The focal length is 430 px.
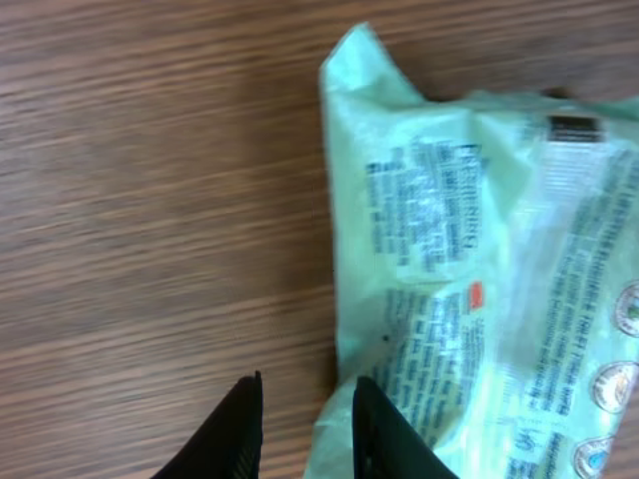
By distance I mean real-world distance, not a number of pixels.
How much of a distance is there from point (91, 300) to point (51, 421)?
4.0 centimetres

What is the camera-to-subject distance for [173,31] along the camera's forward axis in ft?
0.308

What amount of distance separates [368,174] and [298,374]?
6.5cm

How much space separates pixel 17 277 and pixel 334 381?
0.088 meters

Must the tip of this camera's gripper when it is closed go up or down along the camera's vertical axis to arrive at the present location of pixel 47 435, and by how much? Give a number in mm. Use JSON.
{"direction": "down", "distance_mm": 21}

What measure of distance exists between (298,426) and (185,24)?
11.1cm

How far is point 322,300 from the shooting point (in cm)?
11.6

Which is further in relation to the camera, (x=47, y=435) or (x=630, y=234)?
(x=47, y=435)

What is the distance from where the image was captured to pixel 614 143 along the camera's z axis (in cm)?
8.4

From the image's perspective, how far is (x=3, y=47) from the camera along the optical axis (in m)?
0.091

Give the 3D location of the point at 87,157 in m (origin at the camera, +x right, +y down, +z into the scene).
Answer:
(-0.054, -0.019, 0.099)

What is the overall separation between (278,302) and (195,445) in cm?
5.4

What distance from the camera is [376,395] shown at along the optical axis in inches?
3.18

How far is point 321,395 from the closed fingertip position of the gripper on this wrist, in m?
0.033

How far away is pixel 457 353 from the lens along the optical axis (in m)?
0.086

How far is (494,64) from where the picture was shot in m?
0.104

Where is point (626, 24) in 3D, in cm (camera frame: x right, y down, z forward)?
(7.4, -5.2, 10.5)

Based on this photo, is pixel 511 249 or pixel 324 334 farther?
pixel 324 334

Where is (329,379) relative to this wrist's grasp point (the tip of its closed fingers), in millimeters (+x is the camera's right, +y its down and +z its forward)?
(6, 6, 29)

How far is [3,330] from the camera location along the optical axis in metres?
0.109

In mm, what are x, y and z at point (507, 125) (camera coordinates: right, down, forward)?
(36, -22, 82)

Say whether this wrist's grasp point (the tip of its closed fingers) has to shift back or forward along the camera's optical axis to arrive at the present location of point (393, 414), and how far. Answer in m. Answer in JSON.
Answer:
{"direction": "back", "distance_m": 0.021}

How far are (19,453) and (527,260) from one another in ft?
0.470

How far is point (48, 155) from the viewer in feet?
0.322

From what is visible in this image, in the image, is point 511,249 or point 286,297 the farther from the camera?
point 286,297
